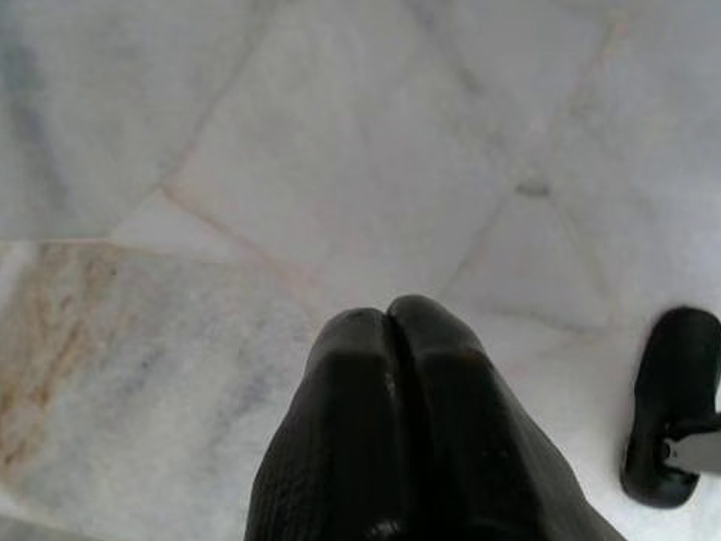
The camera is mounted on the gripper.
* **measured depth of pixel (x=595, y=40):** 65.0cm.
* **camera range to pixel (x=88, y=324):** 68.0cm.
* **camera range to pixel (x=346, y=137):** 66.7cm.
